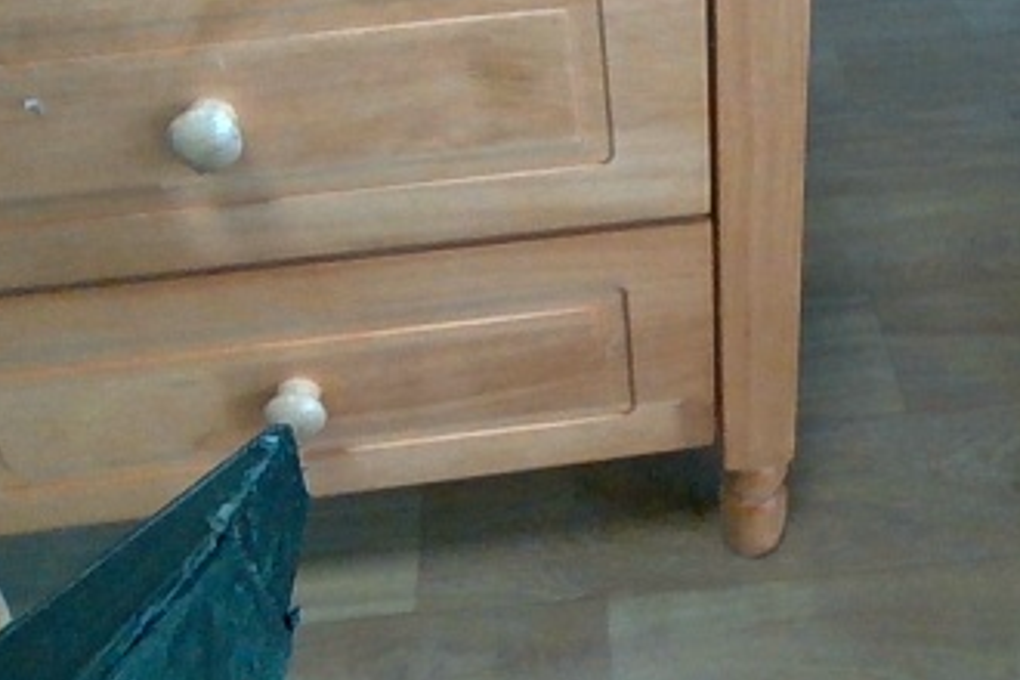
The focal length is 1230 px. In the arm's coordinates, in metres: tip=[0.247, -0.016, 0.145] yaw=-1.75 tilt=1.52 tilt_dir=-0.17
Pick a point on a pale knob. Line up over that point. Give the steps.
Pale knob: pixel (202, 134)
Where the gripper would land: below the image
Offset right in the image ≈ -0.187 m
Offset up in the image ≈ 0.298 m
Image right, in the arm's axes = (cos(yaw), sin(yaw)) = (cos(-1.75), sin(-1.75)) = (-0.178, -0.984)
Image up, in the arm's axes = (-sin(yaw), cos(yaw)) = (0.984, -0.178)
Move = offset right · image right + offset up · image up = -0.187 · (-0.178, -0.984) + 0.298 · (0.984, -0.178) = (0.327, 0.131) m
New position = tip + move = (0.247, -0.016) + (0.327, 0.131) = (0.574, 0.115) m
Distance to move = √(0.327² + 0.131²) = 0.352 m
Lined up before the move (within 0.02 m)? 0.352 ≥ 0.02, so no
